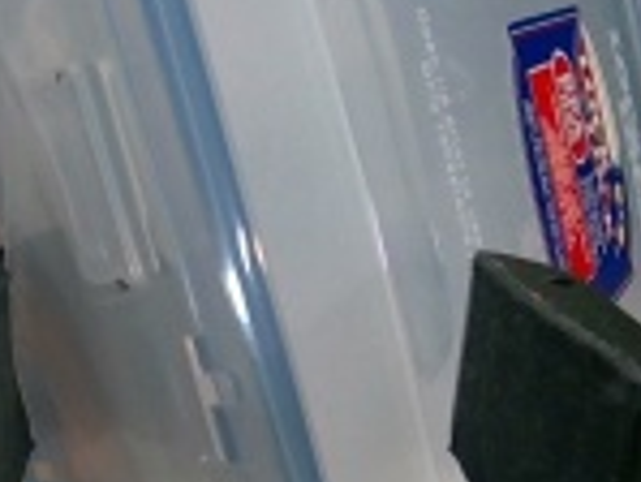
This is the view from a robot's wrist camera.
What's the distance to point (161, 389) from the camera position?
1. 18.0 centimetres
2. 9.3 centimetres
Answer:
2. 9.3 centimetres
what depth is point (363, 393) at
1. 6.6 centimetres
2. 12.7 centimetres
Answer:
2. 12.7 centimetres
How far from the camera would you say point (178, 449) is?
1. 4.8 centimetres
2. 9.4 centimetres
Answer:
2. 9.4 centimetres
Give me the depth of point (83, 131).
1. 5.0 centimetres
2. 9.1 centimetres
Answer:
2. 9.1 centimetres
Between point (200, 182) and point (552, 432), how far is it?
1. 4.1 centimetres
2. 16.8 centimetres
3. 34.1 centimetres
4. 8.2 centimetres
Answer:
1. 4.1 centimetres
